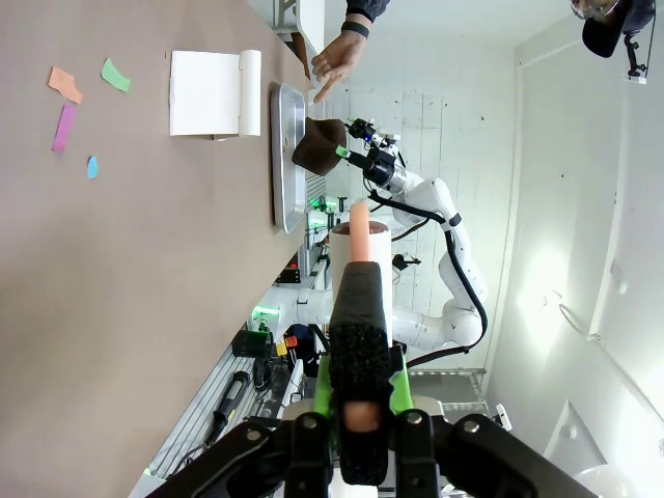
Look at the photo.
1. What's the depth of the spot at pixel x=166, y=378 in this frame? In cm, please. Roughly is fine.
40 cm.
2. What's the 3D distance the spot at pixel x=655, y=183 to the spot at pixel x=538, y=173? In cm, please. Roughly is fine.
163 cm.
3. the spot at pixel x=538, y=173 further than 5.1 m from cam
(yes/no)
No.
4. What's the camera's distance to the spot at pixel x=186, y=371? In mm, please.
446 mm.
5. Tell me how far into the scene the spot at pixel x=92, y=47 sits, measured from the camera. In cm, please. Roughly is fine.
24 cm.
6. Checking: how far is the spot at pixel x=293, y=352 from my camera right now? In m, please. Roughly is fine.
1.43 m.
